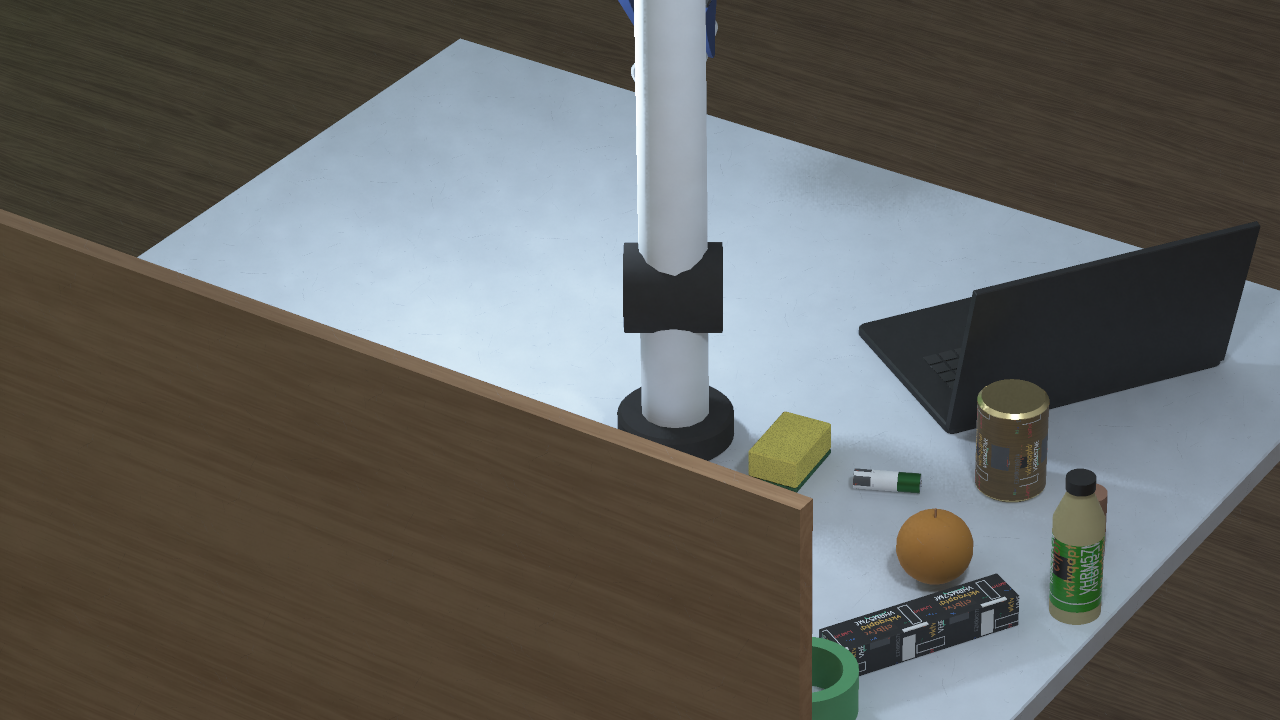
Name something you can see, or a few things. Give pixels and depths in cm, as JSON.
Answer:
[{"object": "bottle", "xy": [1077, 552], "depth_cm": 398.3}, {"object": "laptop", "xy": [1074, 327], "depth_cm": 427.2}]

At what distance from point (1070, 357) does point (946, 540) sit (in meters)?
0.350

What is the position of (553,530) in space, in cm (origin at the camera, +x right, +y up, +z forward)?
(-7.6, -14.9, 354.3)

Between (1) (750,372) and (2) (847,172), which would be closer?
(1) (750,372)

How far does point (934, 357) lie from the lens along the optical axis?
4428 mm

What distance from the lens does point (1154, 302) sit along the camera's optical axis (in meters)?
4.296

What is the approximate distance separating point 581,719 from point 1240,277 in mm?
1058

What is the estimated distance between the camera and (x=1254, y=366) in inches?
174.21

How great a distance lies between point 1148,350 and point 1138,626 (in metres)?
1.203

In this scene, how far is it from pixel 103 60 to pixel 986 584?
3235 mm

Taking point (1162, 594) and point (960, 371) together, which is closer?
point (960, 371)

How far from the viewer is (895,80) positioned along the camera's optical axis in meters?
6.803

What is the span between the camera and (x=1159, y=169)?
653.5cm

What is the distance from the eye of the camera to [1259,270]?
6.265 meters

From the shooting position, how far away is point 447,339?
450.3 centimetres

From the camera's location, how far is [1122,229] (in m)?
6.378

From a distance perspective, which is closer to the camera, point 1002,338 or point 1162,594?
point 1002,338

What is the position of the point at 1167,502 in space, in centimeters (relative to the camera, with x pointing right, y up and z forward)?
(54.7, -14.8, 420.8)
